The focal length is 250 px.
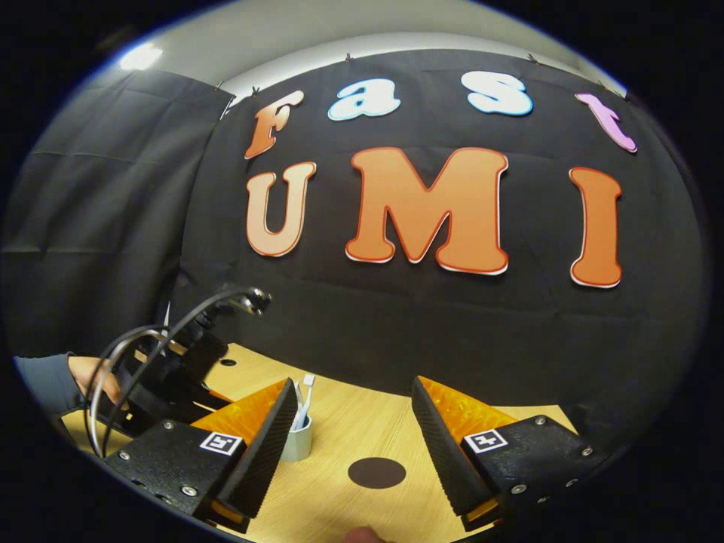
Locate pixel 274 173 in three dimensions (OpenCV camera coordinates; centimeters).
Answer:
(-27.7, -36.5, 69.0)

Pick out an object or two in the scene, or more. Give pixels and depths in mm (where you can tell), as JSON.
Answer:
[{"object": "cup", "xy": [297, 444], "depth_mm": 283}, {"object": "coaster", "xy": [376, 473]}]

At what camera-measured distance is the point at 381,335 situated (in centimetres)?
55.6

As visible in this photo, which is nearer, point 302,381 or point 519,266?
point 519,266

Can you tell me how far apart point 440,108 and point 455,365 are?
28.22 inches

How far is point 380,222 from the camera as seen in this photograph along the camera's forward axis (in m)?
0.529

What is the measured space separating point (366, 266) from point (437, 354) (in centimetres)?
28.1

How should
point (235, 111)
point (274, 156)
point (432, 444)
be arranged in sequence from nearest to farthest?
point (432, 444), point (274, 156), point (235, 111)

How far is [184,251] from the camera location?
0.762 meters

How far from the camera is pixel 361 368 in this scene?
593 millimetres

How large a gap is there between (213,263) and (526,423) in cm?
95.5

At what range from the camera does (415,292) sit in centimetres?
51.0

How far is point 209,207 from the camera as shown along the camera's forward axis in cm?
77.3

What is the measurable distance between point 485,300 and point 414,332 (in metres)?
0.177

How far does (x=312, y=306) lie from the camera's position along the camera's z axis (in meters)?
0.634

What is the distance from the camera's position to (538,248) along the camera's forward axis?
38.5 centimetres

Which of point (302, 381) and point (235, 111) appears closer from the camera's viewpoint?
point (302, 381)

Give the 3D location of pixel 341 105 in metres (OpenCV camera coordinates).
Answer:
(-0.057, -0.608, 0.602)
